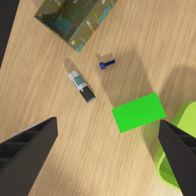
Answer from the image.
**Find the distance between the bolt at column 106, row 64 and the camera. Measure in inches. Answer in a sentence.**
The camera sees the bolt at column 106, row 64 at a depth of 12 in.

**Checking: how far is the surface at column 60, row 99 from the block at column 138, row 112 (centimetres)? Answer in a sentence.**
Going straight from the surface at column 60, row 99 to the block at column 138, row 112 covers 18 cm.

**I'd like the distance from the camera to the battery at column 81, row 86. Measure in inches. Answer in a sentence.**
The battery at column 81, row 86 sits 12 in from the camera.

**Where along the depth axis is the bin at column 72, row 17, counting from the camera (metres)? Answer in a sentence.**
In this image, the depth of the bin at column 72, row 17 is roughly 0.34 m.

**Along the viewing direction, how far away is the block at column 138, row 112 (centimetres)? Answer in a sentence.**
Measured from the camera, the block at column 138, row 112 is 25 cm away.

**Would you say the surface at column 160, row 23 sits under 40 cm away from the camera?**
yep

